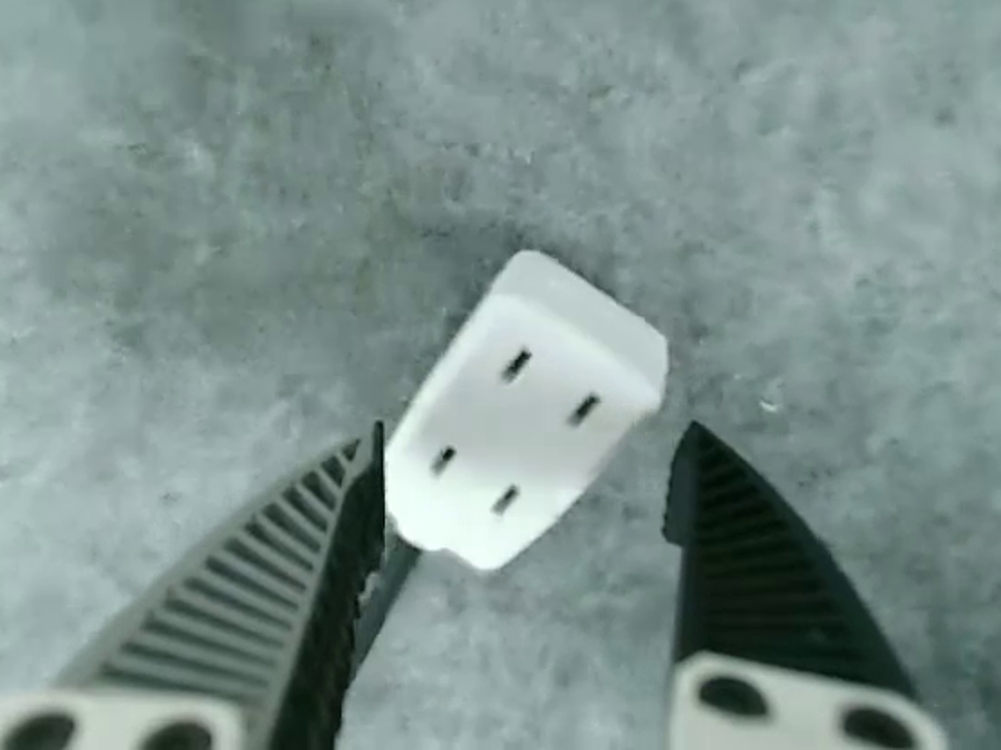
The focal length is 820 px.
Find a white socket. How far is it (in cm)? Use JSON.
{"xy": [526, 407], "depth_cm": 12.4}
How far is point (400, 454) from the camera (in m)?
0.134
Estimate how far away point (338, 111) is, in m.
0.121
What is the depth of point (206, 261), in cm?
13.3
